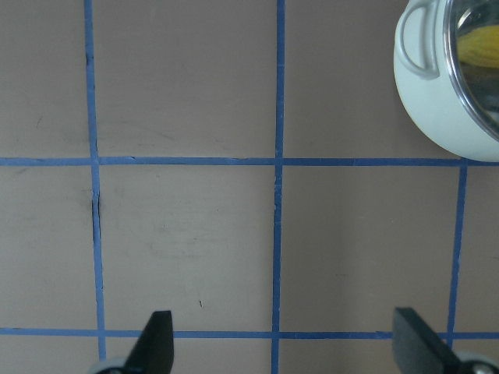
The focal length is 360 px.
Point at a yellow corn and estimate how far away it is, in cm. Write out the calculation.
Pixel: (477, 46)
Endpoints: (477, 29), (477, 65)
Span in pixels = 65 - 29 = 36 px
Real span ≈ 3.7 cm
Distance from the camera = focal length · real span / span in pixels = 360 · 3.7 / 36 = 37.0 cm
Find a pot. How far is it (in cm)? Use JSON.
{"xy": [446, 56], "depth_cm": 31.9}
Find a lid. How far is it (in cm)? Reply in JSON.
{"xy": [470, 19], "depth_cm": 39.4}
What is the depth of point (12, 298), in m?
0.491
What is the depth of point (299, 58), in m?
0.451
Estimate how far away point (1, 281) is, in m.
0.489
